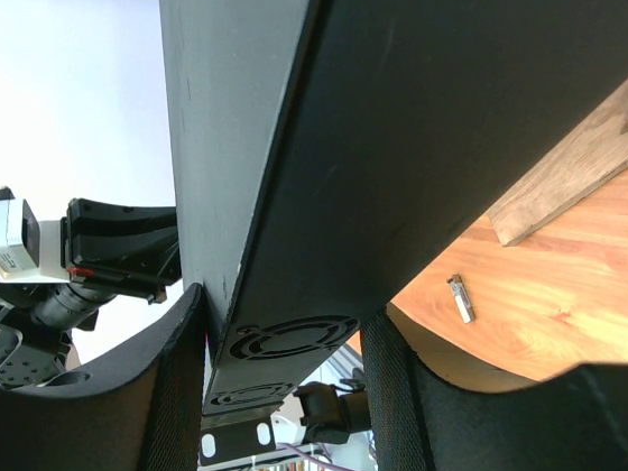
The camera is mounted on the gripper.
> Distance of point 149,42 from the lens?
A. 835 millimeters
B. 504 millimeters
A. 835 millimeters
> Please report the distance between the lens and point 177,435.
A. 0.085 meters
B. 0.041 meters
A. 0.085 meters
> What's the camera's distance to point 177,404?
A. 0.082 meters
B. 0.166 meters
A. 0.082 meters
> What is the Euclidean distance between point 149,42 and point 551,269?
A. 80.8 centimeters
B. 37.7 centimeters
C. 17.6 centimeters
A. 80.8 centimeters
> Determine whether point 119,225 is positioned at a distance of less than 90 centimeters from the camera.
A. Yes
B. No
A. Yes
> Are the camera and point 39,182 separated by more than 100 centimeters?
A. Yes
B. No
B. No
